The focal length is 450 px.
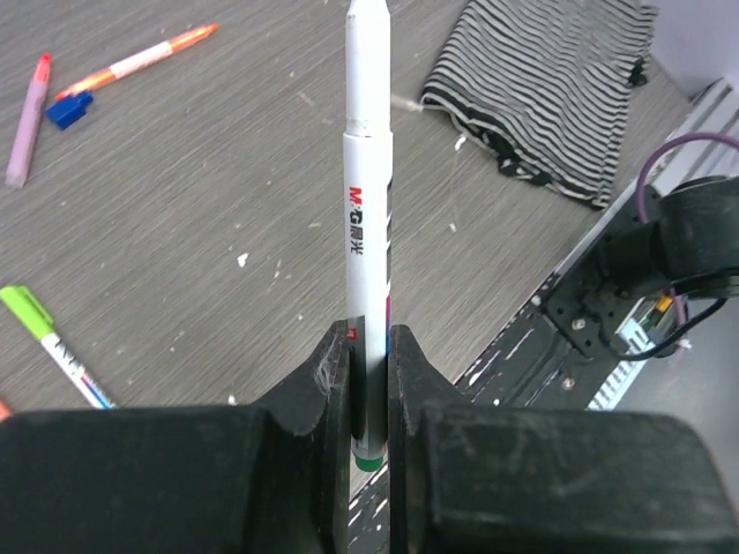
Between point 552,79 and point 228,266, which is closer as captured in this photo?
point 228,266

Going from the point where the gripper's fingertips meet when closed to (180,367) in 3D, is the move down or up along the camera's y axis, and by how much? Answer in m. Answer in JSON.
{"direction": "down", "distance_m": 0.047}

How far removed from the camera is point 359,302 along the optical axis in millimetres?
110

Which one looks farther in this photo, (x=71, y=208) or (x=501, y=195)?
(x=501, y=195)

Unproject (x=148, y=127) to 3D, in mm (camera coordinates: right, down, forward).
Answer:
(-172, -118, 349)

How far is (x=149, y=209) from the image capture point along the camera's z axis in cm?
33.8

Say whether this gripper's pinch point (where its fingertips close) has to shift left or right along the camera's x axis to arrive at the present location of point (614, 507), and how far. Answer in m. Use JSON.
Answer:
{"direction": "right", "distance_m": 0.019}

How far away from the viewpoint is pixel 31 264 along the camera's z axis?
1.013 ft

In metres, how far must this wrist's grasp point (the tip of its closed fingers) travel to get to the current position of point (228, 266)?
0.225

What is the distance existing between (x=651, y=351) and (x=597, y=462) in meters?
0.430

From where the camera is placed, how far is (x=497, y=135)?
0.418m

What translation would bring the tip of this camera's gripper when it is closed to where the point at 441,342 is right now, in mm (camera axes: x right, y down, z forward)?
(63, 37, 234)

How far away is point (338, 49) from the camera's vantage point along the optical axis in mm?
409

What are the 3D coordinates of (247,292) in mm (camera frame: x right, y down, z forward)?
(-93, 10, 346)

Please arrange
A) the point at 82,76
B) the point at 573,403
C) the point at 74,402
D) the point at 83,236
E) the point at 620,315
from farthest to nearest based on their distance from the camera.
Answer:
the point at 620,315 → the point at 573,403 → the point at 82,76 → the point at 83,236 → the point at 74,402

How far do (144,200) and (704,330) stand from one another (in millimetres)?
551

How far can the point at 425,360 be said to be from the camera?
10.8 centimetres

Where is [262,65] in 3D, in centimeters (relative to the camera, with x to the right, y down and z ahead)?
(-9.2, -18.3, 38.6)

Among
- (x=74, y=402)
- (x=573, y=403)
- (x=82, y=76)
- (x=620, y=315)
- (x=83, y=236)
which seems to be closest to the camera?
(x=74, y=402)

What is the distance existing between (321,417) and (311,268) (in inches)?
11.54

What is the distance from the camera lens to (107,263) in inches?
12.70

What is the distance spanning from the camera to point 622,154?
1.586 feet

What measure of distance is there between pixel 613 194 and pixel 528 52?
17.1cm

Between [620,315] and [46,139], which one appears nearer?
[46,139]

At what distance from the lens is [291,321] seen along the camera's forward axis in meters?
0.351

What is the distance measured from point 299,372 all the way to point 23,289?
0.966 ft

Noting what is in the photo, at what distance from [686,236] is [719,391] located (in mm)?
236
